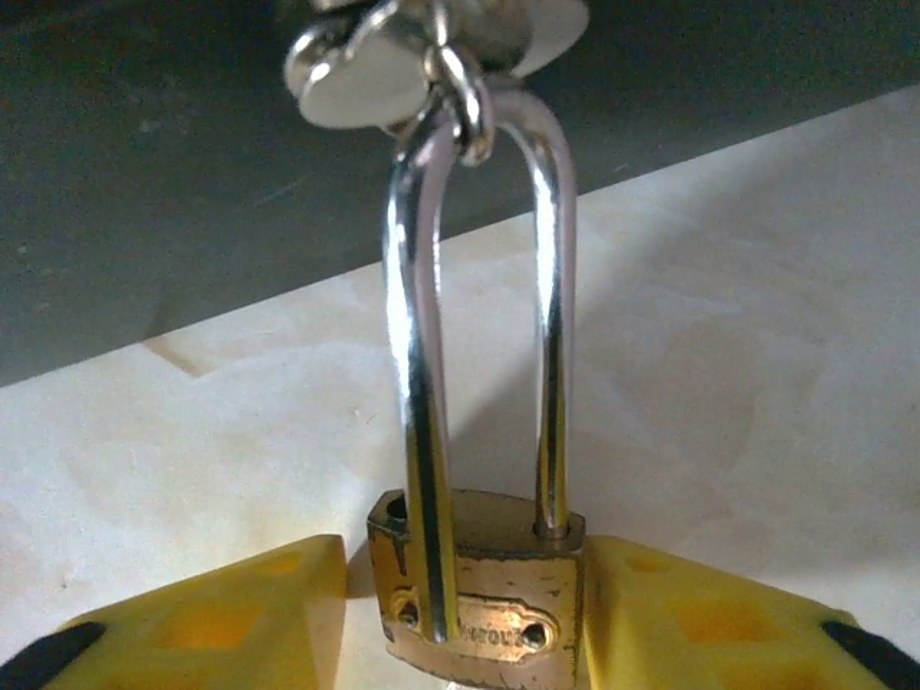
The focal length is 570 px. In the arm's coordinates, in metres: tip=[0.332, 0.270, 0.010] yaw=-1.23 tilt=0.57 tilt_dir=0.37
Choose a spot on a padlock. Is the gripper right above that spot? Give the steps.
Padlock: at (477, 568)
Spot straight below the gripper: (464, 564)
Error right in the picture ~ 0.003 m
Error up in the picture ~ 0.004 m
Picture right, in the arm's axes = (cos(yaw), sin(yaw)) = (cos(-1.23), sin(-1.23)) = (0.334, -0.942)
Picture up, in the arm's axes = (-sin(yaw), cos(yaw)) = (0.942, 0.334)
Move = error right * picture right + error up * picture up = 0.003 * (0.334, -0.942) + 0.004 * (0.942, 0.334) = (0.005, -0.001) m
Target = tip + move = (0.332, 0.270) + (0.005, -0.001) = (0.337, 0.269) m
Distance to move = sqrt(0.005**2 + (-0.001)**2) = 0.005 m
Lined up (within 0.02 m)? 0.005 < 0.02, so yes
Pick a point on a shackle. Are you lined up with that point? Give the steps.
Shackle: at (429, 147)
Spot straight below the gripper: (464, 564)
Error right in the picture ~ -0.002 m
Error up in the picture ~ 0.046 m
Picture right, in the arm's axes = (cos(yaw), sin(yaw)) = (cos(-1.23), sin(-1.23)) = (0.334, -0.942)
Picture up, in the arm's axes = (-sin(yaw), cos(yaw)) = (0.942, 0.334)
Move = error right * picture right + error up * picture up = -0.002 * (0.334, -0.942) + 0.046 * (0.942, 0.334) = (0.043, 0.017) m
Target = tip + move = (0.332, 0.270) + (0.043, 0.017) = (0.375, 0.287) m
Distance to move = sqrt(0.043**2 + 0.017**2) = 0.046 m
Lined up (within 0.02 m)? 0.046 >= 0.02, so no
